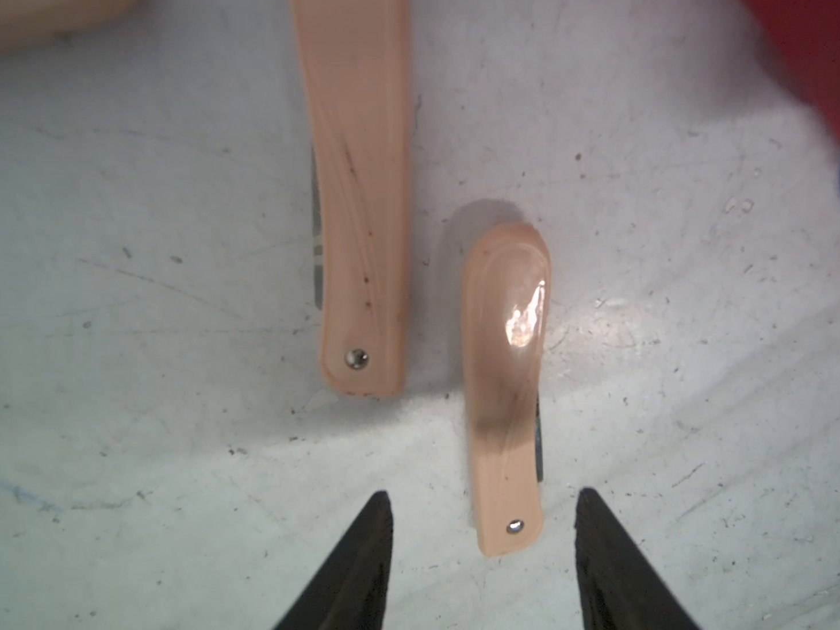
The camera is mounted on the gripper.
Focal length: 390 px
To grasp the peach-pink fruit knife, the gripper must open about 2.0 cm.
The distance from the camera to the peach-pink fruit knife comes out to 10.0 cm.
